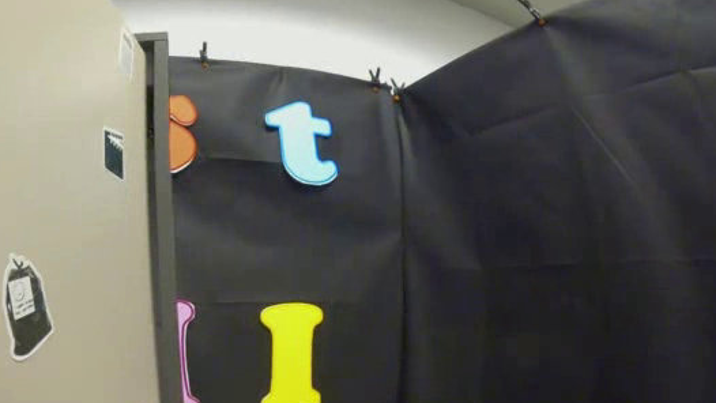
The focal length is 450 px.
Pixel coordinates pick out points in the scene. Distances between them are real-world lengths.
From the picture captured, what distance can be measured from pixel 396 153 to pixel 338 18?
59.2 cm

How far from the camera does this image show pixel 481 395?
85.1 centimetres

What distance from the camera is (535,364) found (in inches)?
30.43

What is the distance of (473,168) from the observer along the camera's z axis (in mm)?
1023

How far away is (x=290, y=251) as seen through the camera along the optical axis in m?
1.00

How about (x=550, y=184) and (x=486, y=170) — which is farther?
(x=486, y=170)

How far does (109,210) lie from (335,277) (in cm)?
79.1

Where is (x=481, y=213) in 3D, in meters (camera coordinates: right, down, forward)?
(0.285, 0.016, 0.984)

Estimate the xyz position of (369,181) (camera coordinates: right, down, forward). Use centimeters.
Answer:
(3.3, -6.0, 116.6)

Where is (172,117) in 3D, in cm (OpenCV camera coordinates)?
(-41.2, -24.1, 94.7)

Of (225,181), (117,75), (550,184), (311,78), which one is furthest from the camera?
(311,78)

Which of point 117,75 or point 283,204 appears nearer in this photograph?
point 117,75

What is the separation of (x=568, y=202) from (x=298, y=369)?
73.1 cm

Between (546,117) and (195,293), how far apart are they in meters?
0.88

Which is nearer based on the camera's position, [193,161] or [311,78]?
[193,161]

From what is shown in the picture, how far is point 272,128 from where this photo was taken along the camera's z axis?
3.540 feet

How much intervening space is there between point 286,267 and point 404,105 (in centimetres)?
64.7

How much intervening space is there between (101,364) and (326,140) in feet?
3.18

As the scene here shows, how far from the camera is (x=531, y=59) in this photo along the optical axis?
891 millimetres

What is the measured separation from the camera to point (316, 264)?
102.4cm

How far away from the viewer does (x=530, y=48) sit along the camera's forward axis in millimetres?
891

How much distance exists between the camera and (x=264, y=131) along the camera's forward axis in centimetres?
106.5

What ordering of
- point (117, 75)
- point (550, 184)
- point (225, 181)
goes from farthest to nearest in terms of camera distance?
point (225, 181) → point (550, 184) → point (117, 75)
